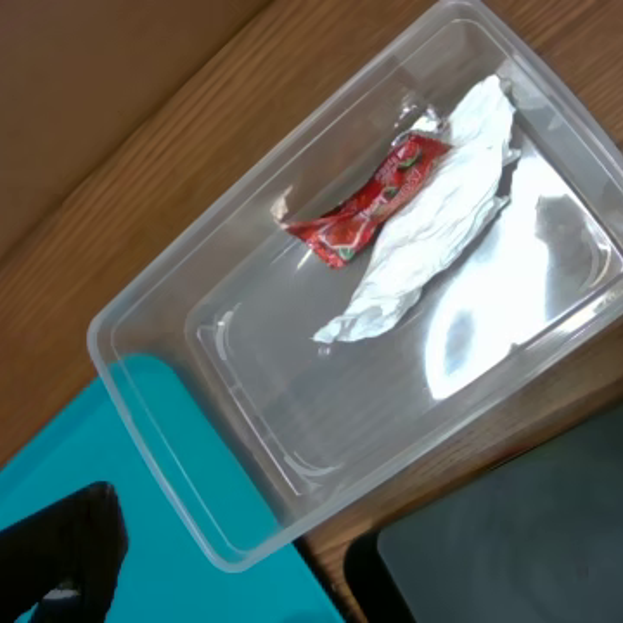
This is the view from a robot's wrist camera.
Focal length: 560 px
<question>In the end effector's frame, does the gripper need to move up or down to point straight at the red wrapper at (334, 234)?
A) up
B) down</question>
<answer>B</answer>
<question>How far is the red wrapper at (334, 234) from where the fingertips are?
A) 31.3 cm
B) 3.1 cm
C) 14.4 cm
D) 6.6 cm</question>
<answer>A</answer>
